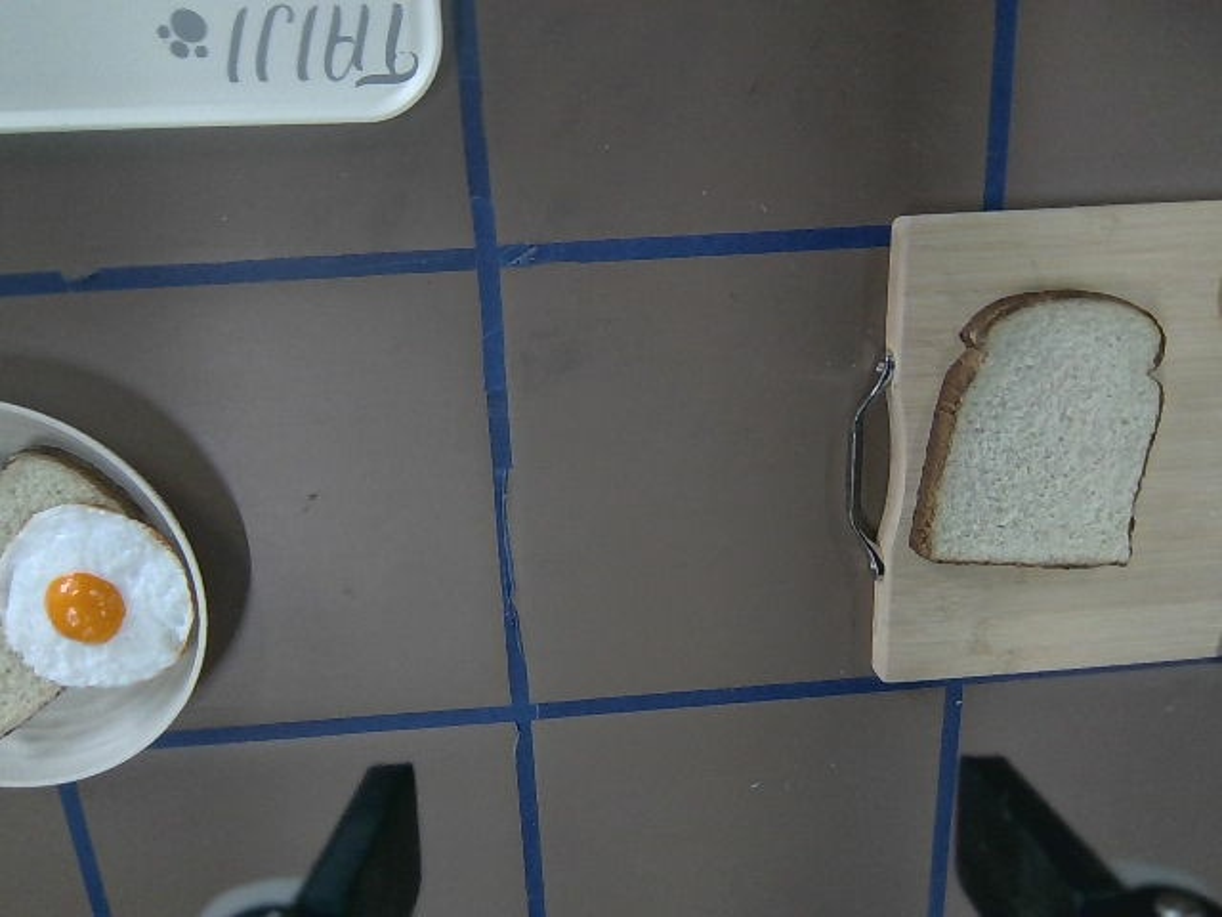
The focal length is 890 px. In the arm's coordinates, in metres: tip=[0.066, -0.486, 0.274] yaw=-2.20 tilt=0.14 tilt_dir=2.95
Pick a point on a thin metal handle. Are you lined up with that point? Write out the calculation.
Thin metal handle: at (884, 371)
Spot straight below the gripper: (603, 439)
Offset right in the picture ≈ 0.135 m
Offset up in the picture ≈ 0.030 m
Picture right, in the arm's axes = (cos(yaw), sin(yaw)) = (cos(-2.20), sin(-2.20)) = (-0.589, -0.808)
Picture up, in the arm's axes = (-sin(yaw), cos(yaw)) = (0.808, -0.589)
Move = offset right × picture right + offset up × picture up = 0.135 × (-0.589, -0.808) + 0.030 × (0.808, -0.589) = (-0.055, -0.127) m
Goal = tip + move = (0.066, -0.486) + (-0.055, -0.127) = (0.011, -0.613) m
Length of the move = √((-0.055)² + (-0.127)²) = 0.138 m
Lined up (within 0.02 m)? 0.138 ≥ 0.02, so no
